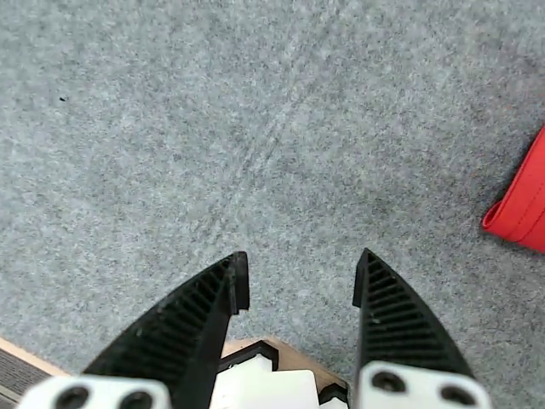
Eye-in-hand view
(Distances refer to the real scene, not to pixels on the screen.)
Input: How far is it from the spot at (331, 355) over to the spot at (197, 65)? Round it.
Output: 0.18 meters
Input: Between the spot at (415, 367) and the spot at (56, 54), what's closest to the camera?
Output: The spot at (415, 367)
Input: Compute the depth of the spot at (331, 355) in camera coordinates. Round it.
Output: 0.23 meters
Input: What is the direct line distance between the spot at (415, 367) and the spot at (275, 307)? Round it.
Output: 0.15 meters
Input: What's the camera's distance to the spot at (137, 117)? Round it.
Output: 0.21 meters
